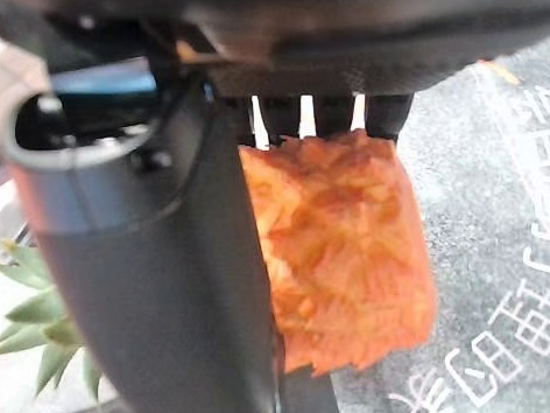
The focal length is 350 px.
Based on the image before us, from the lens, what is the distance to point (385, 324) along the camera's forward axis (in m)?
0.099

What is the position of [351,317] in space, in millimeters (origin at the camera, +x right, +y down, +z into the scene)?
(22, 31, 98)

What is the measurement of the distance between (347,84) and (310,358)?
0.074m

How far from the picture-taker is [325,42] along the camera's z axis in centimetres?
5.1

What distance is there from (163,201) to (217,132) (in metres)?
0.014

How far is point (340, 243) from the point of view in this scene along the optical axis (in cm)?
10.0

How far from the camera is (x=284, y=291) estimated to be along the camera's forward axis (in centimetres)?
9.8

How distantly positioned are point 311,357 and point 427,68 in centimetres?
7.9

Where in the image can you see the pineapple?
(342, 242)

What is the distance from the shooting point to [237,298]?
2.31 inches

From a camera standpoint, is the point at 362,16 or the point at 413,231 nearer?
the point at 362,16

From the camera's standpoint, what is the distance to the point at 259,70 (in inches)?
2.54

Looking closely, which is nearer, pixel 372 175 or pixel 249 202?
pixel 249 202

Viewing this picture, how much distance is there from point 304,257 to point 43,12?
0.077m

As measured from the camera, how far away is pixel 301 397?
0.172 metres

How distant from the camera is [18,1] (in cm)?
4.6

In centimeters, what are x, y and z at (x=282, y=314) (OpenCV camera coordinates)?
(0.2, 3.0, 9.8)

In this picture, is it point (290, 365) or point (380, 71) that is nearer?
point (380, 71)
